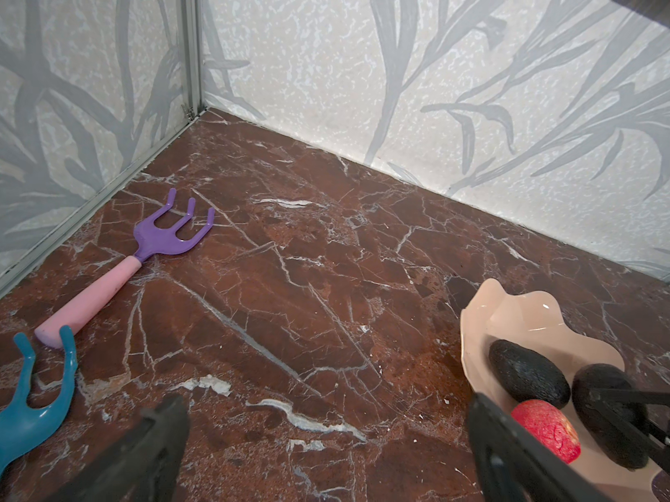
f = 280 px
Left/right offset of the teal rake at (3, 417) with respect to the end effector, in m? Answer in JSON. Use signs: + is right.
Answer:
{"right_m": -0.251}
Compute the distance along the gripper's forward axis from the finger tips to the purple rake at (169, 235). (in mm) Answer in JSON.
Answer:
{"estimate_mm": 272}
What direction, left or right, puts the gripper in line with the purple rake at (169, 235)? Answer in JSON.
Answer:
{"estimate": "left"}
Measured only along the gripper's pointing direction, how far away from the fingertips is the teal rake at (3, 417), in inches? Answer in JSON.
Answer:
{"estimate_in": 3.3}
